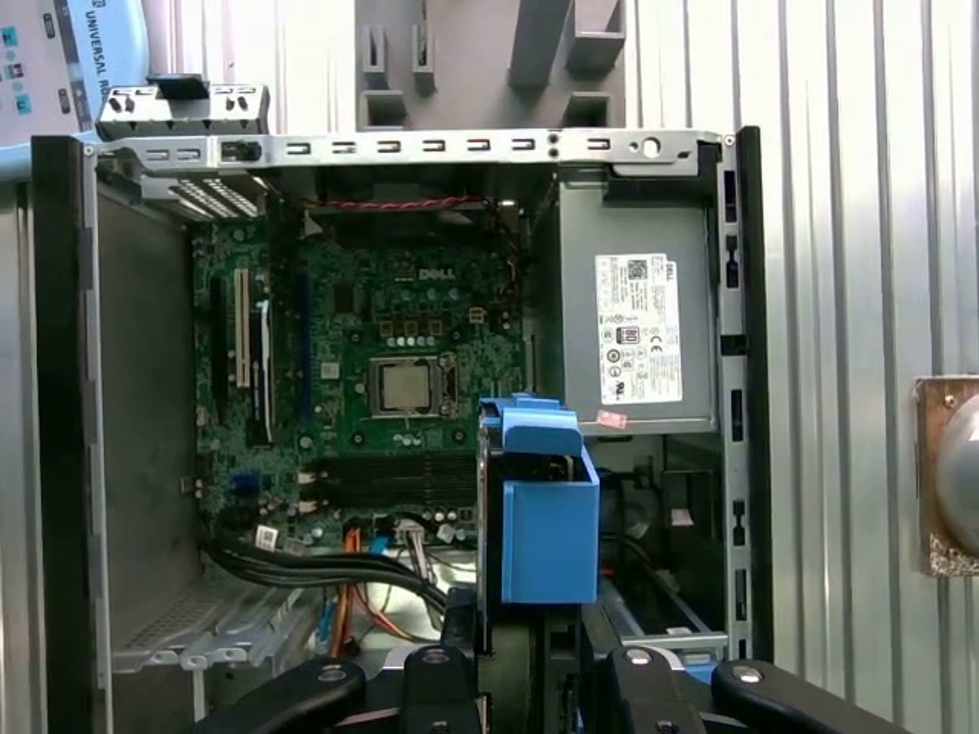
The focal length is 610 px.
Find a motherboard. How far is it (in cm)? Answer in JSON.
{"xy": [348, 358], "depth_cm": 44.8}
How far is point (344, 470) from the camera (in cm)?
44.4
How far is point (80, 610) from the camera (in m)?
0.29
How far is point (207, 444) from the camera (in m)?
0.44
